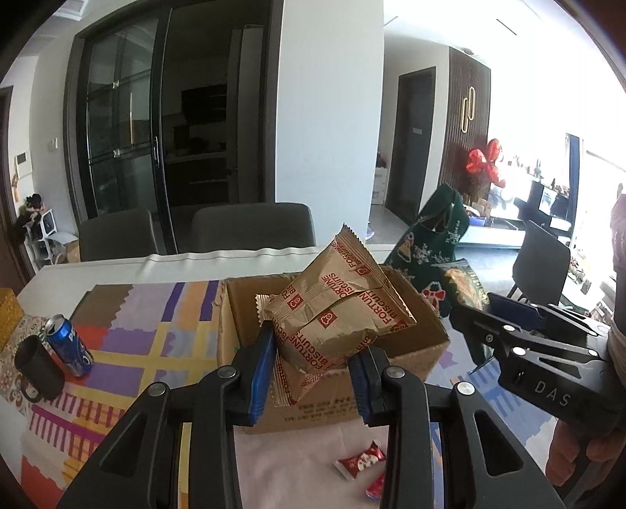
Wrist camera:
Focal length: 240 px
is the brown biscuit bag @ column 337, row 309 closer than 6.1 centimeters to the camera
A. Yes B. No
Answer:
B.
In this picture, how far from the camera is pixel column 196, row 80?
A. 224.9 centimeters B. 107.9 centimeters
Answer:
A.
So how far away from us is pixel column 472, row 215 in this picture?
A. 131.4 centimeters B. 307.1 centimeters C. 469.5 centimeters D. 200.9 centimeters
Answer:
D.
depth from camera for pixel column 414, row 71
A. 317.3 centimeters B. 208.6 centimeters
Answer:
B.
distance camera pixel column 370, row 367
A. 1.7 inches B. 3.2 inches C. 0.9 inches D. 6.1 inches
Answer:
B.
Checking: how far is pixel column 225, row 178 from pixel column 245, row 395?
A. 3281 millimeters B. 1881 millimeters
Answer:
A.
